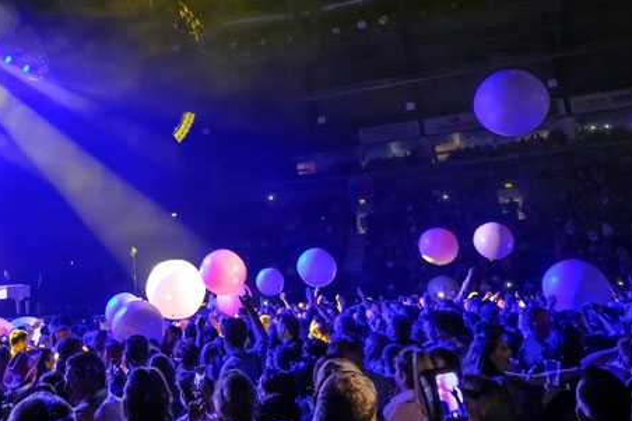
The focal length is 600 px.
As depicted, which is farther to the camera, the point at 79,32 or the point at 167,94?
the point at 167,94

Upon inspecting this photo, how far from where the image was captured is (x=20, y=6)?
10302mm

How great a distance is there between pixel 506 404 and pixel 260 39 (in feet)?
48.0

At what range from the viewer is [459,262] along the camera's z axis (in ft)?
56.9

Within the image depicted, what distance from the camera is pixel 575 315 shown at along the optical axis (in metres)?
9.89

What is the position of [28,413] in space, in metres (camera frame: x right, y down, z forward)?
(-0.83, 0.60, 1.66)

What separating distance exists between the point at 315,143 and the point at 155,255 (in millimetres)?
5849

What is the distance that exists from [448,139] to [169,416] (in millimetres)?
16641

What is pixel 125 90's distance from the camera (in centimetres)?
1546

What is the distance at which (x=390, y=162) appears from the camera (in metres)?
18.0

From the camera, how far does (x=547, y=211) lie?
58.4 ft

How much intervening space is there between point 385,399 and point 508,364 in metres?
1.21

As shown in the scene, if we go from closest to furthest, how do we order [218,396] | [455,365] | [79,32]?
[218,396]
[455,365]
[79,32]

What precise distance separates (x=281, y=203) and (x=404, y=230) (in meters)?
3.52

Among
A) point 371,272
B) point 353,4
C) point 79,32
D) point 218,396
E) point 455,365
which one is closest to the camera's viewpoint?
point 218,396

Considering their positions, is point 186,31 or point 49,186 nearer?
point 186,31

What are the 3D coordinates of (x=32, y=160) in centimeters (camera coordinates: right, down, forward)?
(-826, -140, 1614)

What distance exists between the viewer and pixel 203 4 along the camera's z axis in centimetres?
1375

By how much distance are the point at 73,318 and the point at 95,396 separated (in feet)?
44.0

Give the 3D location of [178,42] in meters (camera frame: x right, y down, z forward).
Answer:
(-3.32, -4.06, 13.94)

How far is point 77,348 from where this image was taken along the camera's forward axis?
5667 millimetres

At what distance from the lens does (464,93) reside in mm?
17996

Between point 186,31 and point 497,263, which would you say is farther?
point 497,263
